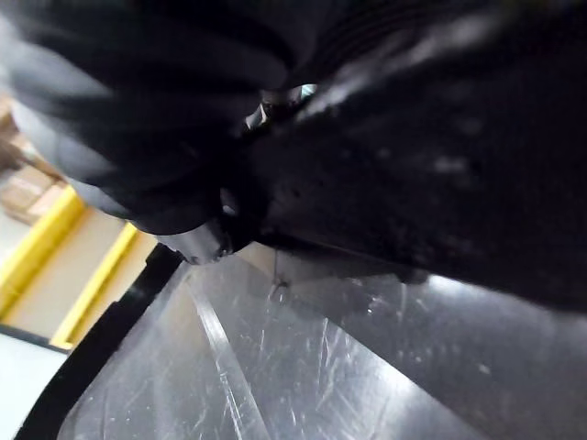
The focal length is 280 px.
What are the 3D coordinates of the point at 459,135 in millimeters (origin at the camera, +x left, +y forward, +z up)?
(-32, 52, 18)

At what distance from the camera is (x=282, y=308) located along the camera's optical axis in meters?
0.104

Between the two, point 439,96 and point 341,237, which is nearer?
point 439,96

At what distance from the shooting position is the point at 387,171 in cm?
6.0

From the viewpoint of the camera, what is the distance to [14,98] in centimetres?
5.1

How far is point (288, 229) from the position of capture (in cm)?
9.4

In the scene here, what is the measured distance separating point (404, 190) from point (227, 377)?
9.5 cm

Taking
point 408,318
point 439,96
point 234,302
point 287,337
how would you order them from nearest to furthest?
point 439,96
point 408,318
point 287,337
point 234,302

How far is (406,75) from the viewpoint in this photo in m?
0.048

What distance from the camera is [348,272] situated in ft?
0.290

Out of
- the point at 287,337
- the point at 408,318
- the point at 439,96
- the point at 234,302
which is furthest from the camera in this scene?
the point at 234,302

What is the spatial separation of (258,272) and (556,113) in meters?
0.109

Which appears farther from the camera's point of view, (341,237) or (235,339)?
(235,339)

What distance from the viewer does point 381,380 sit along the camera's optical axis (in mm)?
67

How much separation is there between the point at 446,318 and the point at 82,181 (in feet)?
0.284

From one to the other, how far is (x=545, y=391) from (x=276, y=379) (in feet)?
0.221

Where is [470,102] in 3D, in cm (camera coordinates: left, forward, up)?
(-3.1, 4.8, 2.2)

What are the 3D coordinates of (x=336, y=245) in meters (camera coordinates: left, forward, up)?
(-0.015, 0.086, -0.005)

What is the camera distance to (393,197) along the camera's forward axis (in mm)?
62

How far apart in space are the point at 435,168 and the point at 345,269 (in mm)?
43

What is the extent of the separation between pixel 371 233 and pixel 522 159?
3.3cm

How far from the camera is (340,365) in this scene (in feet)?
0.253
